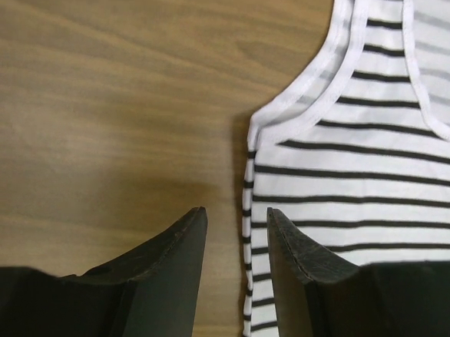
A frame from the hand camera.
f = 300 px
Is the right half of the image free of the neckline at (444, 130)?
No.

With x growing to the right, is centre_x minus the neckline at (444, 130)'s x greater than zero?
No.

